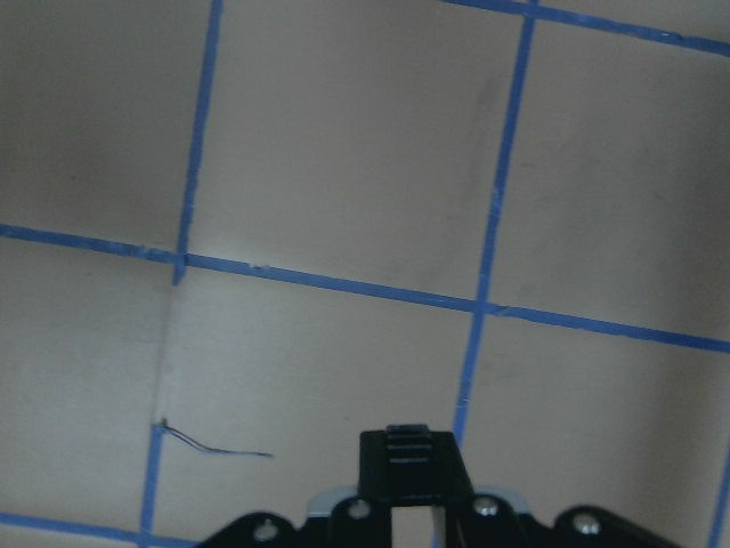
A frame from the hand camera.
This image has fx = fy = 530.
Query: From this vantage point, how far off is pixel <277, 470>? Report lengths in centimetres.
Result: Approx. 44.5 centimetres
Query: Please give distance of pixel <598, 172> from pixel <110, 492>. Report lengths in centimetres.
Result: Approx. 48.3 centimetres
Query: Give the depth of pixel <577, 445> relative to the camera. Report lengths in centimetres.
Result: Approx. 45.0 centimetres
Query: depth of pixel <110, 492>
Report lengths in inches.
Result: Approx. 17.5 inches
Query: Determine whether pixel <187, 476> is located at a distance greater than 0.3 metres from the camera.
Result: Yep
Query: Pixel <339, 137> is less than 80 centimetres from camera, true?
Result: Yep
